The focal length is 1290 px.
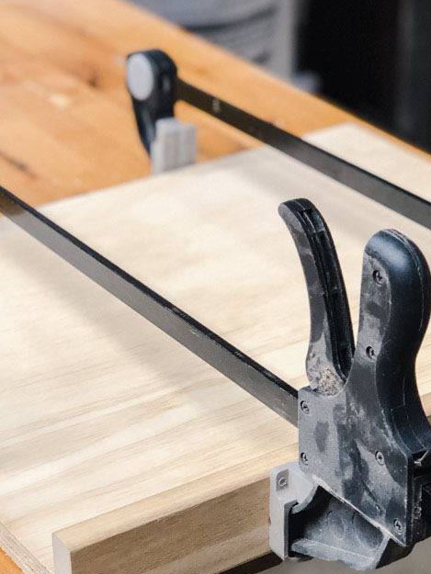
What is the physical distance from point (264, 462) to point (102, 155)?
1.71ft

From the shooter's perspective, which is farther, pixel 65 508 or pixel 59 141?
pixel 59 141

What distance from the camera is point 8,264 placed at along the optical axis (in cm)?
88

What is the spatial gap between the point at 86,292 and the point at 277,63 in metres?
1.33

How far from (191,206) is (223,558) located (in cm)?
38

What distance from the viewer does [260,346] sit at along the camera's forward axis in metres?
0.77

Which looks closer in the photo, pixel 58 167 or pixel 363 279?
pixel 363 279

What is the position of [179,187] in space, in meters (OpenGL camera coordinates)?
(-0.03, 0.08, -0.99)

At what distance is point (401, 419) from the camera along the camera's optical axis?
0.57 metres

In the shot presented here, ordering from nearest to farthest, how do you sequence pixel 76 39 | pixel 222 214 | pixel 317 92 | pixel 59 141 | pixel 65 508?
pixel 65 508 → pixel 222 214 → pixel 59 141 → pixel 76 39 → pixel 317 92

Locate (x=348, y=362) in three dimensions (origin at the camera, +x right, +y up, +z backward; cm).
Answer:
(6, -4, -60)

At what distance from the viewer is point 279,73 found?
2128 millimetres

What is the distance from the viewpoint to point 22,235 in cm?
93

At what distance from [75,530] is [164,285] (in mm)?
298

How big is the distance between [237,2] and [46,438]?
53.3 inches

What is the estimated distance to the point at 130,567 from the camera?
0.59 meters

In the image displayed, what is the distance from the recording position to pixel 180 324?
709 millimetres

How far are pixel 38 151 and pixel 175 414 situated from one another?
45 cm

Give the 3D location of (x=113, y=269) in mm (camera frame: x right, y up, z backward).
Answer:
(-60, 10, -755)

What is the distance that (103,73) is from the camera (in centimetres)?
128

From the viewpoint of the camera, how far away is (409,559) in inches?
71.5

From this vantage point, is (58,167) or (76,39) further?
(76,39)

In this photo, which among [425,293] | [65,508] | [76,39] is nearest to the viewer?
[425,293]
